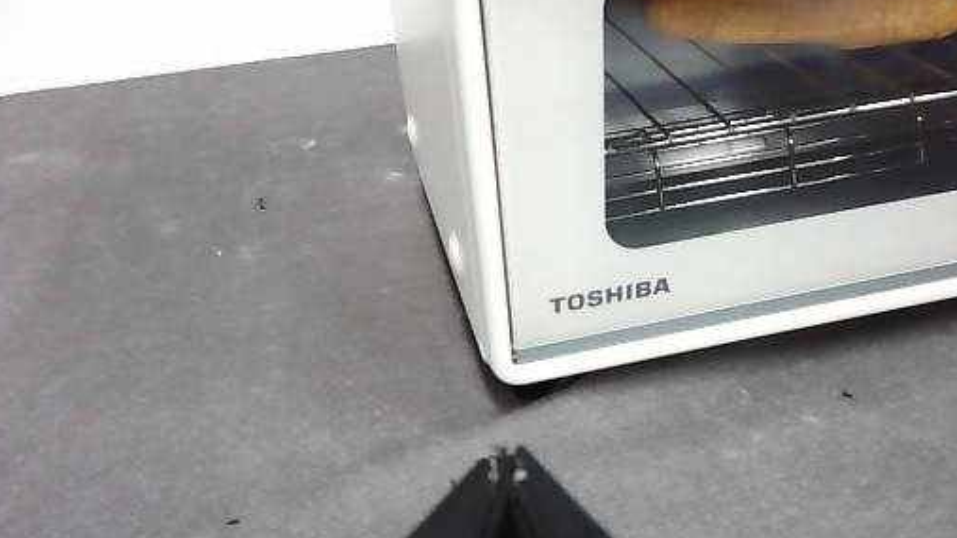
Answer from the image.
Relative to the jaws, the side-to-side position of the oven at [542, 76] is 0.9 centimeters right.
The gripper's remaining advance to be level with the oven at [542, 76] is 13.4 centimeters.
For the arm to point straight at the oven at [542, 76], its up/down shift in the gripper's own frame is 4.7 centimeters up.
